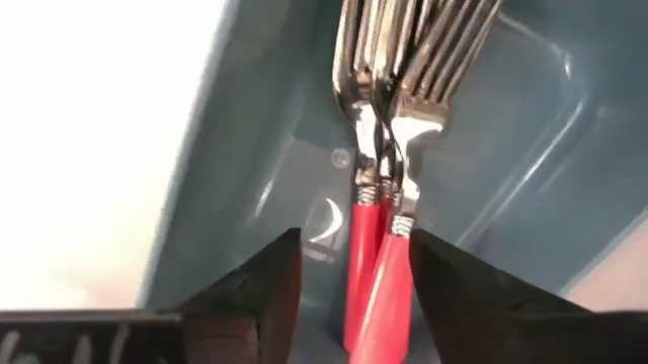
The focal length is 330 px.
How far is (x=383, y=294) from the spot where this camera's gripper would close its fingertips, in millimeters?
52

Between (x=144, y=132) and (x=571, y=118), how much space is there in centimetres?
19.3

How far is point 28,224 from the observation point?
0.174 m

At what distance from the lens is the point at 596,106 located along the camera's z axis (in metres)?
0.142

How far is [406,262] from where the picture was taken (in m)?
0.145

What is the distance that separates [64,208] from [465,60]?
0.204 m

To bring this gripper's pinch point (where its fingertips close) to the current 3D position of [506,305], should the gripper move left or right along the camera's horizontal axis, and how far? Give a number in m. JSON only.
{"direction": "right", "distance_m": 0.023}

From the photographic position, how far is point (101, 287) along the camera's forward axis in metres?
0.193

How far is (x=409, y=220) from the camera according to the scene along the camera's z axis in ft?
0.469

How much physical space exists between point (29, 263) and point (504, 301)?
0.239 metres

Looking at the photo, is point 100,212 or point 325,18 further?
point 100,212

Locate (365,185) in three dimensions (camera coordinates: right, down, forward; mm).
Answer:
(17, 0, 143)

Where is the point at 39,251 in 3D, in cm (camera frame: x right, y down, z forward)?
(-16.1, 3.7, 18.2)

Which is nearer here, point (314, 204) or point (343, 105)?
point (343, 105)

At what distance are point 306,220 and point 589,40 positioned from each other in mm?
144

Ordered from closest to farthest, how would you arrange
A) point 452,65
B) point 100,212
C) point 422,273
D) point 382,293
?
point 422,273 < point 452,65 < point 382,293 < point 100,212

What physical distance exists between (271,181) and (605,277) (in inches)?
7.61

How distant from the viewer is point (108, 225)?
17.4 centimetres

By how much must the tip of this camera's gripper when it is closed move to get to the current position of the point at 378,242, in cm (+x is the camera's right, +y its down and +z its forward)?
(1.3, 0.7, 4.0)

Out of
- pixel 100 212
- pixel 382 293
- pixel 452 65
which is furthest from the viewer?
pixel 100 212

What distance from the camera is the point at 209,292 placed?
2.49 inches

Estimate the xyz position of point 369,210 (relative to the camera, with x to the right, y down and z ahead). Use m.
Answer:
(0.019, 0.011, 0.145)

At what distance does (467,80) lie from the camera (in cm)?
13.8

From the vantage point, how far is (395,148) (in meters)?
0.133

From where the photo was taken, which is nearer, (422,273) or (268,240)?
(422,273)

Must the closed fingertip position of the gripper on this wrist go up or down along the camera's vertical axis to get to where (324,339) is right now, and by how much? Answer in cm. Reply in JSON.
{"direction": "down", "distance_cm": 6.1}

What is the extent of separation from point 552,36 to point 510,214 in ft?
0.253
